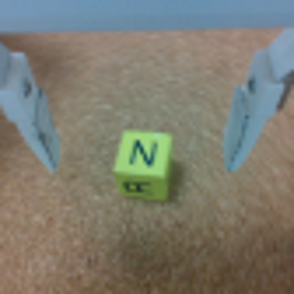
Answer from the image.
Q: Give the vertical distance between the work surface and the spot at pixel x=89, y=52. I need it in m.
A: 0.000 meters.
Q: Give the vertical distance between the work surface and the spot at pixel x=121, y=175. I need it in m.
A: 0.030 meters.
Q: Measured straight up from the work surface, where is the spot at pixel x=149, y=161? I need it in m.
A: 0.034 meters.
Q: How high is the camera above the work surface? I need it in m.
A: 0.236 meters.
